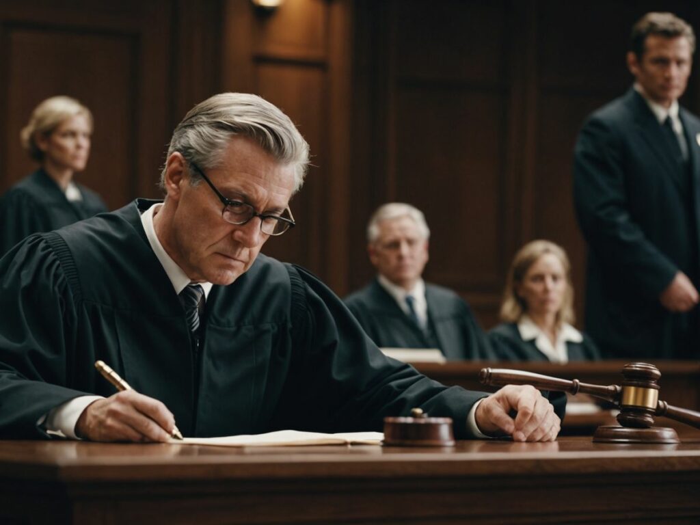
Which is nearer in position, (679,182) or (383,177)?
(679,182)

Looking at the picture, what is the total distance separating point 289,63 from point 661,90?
10.4 ft

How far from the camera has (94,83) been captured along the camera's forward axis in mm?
8094

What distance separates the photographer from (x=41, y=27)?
313 inches

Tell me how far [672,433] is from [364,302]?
14.2 ft

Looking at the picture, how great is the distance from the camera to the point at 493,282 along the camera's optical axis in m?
9.30

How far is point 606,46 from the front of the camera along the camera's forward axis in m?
9.54

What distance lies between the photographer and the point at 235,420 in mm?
2816

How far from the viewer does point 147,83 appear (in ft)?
26.9

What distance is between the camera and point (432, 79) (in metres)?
9.12

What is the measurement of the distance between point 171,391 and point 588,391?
3.17ft

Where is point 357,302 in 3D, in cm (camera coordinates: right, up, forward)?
(5, -24, 675)

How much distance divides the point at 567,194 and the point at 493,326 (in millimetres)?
1279

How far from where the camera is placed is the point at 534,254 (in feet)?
22.3

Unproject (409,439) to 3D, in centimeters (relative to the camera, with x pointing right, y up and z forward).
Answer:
(11, -33, 213)

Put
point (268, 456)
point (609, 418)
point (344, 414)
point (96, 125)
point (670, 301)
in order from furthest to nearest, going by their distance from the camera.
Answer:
point (96, 125), point (670, 301), point (609, 418), point (344, 414), point (268, 456)

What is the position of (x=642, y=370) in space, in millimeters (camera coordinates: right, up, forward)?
(633, -233, 2484)

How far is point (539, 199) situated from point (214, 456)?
786 centimetres

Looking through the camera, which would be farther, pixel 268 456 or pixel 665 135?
pixel 665 135

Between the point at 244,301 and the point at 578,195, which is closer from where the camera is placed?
the point at 244,301

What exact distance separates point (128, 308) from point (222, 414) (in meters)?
0.34

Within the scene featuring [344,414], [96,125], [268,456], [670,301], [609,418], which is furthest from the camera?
[96,125]

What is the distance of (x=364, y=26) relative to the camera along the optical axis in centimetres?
892
